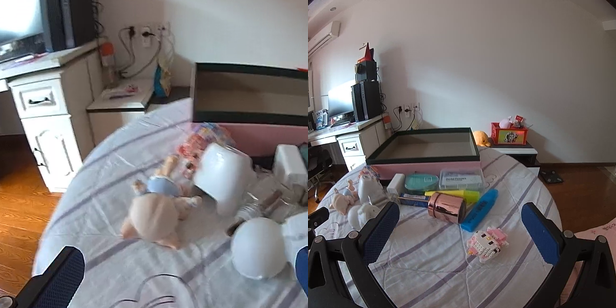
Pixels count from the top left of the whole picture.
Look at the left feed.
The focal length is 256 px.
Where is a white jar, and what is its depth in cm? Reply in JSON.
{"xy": [223, 178], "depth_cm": 21.6}
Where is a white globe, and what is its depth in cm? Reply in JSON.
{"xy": [258, 248], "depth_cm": 16.0}
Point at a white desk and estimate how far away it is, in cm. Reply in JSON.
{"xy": [37, 76], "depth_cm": 89.0}
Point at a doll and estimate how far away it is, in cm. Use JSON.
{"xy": [155, 211], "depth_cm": 19.1}
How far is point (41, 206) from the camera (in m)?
1.226
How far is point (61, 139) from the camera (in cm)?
108.9
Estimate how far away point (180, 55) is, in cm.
132.7
